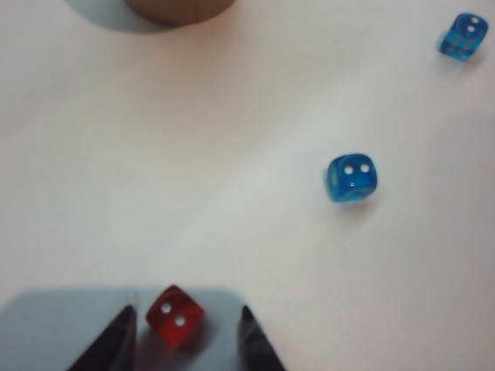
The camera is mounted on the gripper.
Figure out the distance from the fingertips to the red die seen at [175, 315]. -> roughly 0.006 metres
